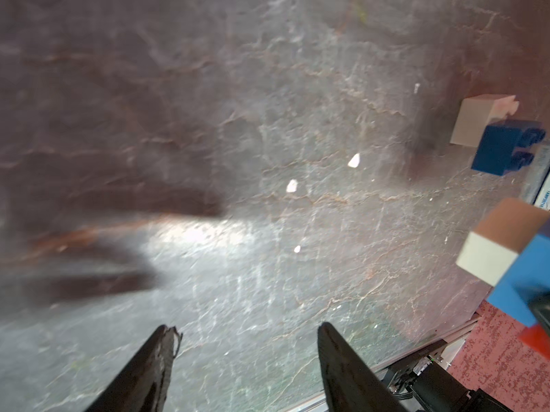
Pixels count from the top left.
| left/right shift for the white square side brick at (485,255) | right: 12.8 centimeters |
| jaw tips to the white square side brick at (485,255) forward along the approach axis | 3.6 centimeters |
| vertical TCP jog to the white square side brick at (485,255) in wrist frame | up: 1.0 centimeters |
